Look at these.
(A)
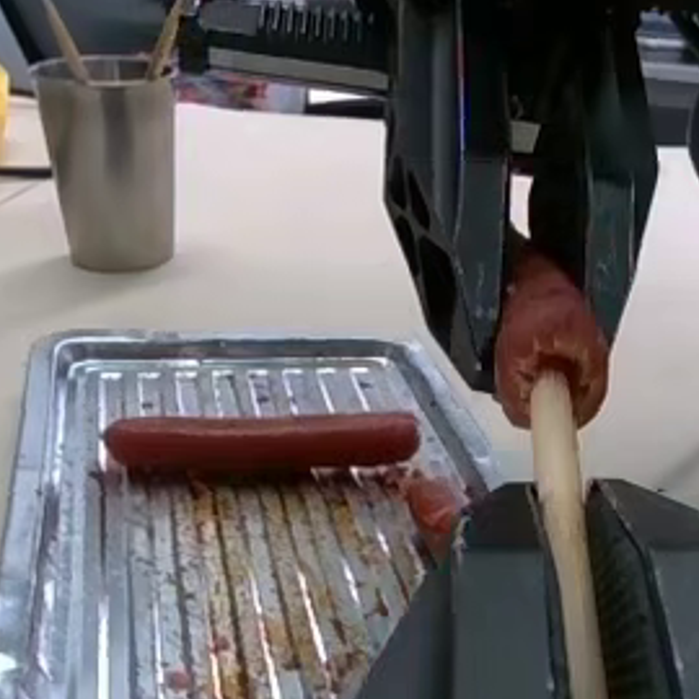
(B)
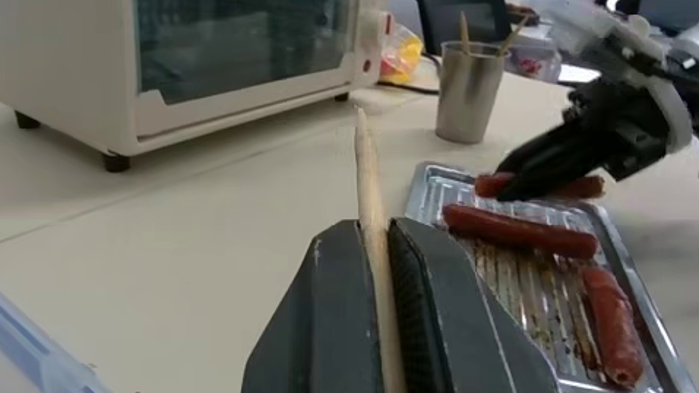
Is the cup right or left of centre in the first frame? Left.
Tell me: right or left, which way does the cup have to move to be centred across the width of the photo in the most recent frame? Left.
